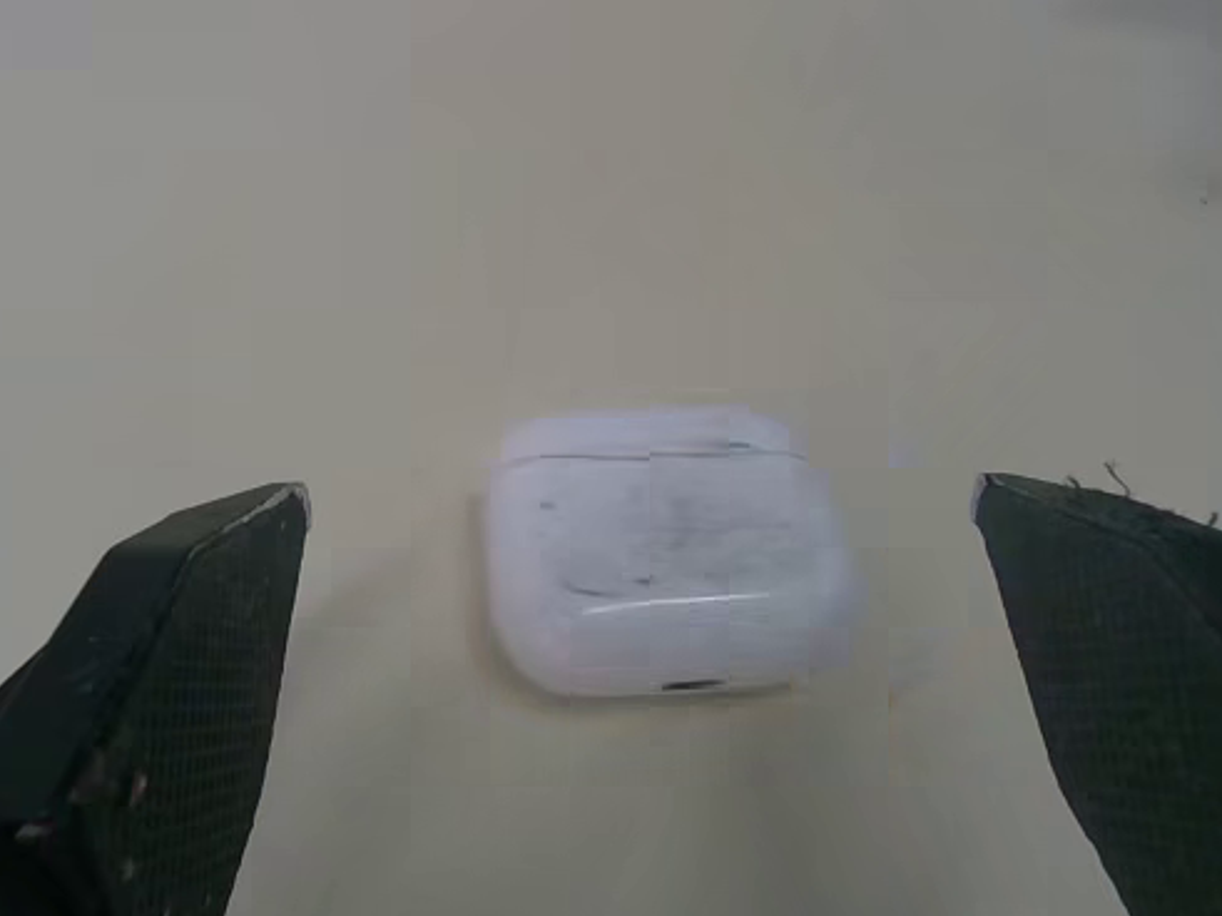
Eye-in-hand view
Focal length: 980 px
width of the earbud case located at [665, 551]? A rough figure will do.
~5 centimetres
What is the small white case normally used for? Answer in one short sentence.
It is normally used to store and charge wireless earbuds.
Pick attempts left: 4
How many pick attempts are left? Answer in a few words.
4 attempts left
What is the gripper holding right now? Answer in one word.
Nothing
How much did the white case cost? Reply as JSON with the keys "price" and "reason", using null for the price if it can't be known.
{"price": null, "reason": "The photo doesn't show what it cost."}
